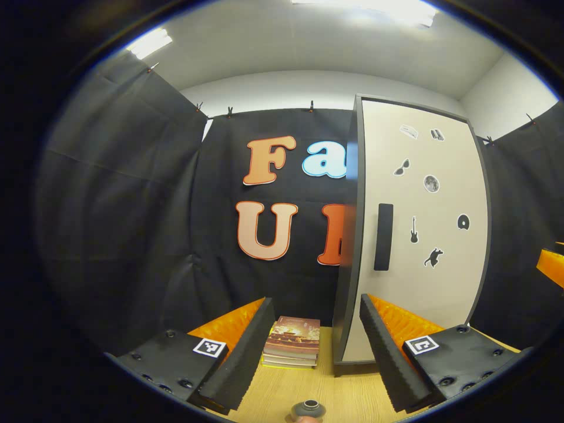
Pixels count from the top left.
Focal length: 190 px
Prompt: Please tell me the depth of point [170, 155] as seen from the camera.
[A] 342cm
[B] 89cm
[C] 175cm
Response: [B] 89cm

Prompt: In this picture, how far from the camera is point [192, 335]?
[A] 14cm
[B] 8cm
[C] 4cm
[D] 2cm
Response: [B] 8cm

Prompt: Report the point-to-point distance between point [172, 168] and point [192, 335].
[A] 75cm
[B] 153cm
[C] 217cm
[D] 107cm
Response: [D] 107cm

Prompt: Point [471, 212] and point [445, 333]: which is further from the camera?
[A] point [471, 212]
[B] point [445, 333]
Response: [A] point [471, 212]

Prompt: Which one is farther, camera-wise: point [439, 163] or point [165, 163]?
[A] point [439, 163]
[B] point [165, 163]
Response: [B] point [165, 163]

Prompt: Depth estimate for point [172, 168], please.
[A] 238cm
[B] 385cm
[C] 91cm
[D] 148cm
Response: [C] 91cm

